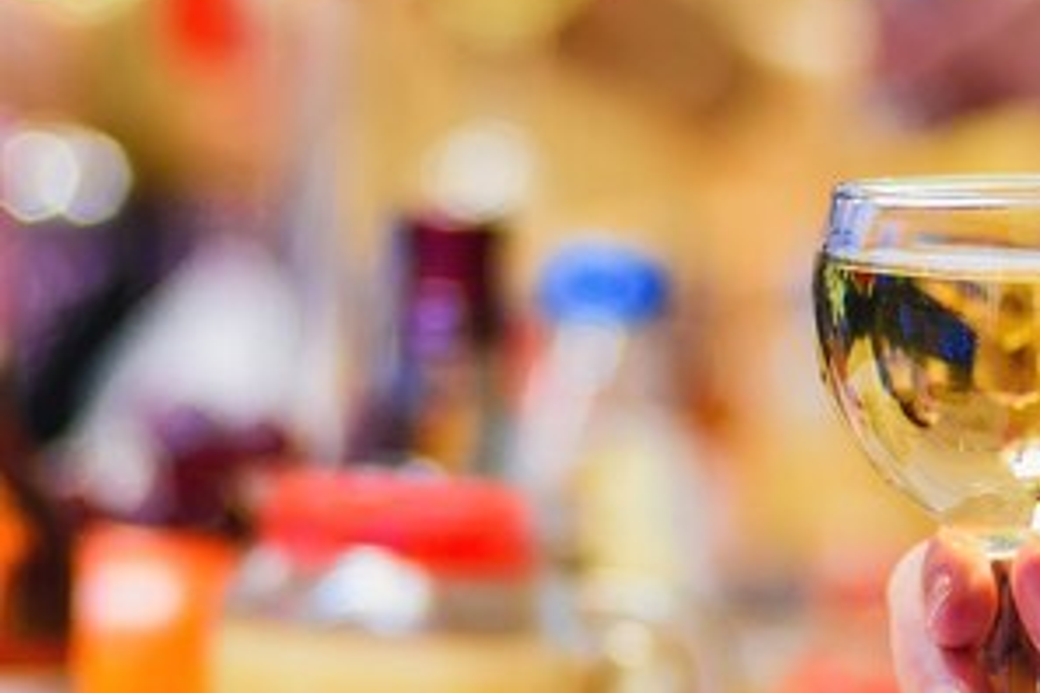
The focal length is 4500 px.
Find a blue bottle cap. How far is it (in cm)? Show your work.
Location: (604, 285)
Opposite edges: (541, 285), (667, 285)
Size in the image = 667 - 541 = 126 px
Physical size ~ 4.8 cm
Distance = focal length * physical size / size in the image = 4500 * 4.8 / 126 = 171.4 cm
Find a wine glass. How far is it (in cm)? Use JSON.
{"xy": [1013, 428], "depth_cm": 91.5}
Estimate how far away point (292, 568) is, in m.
1.27
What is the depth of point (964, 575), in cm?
90.2
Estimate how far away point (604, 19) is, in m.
2.25
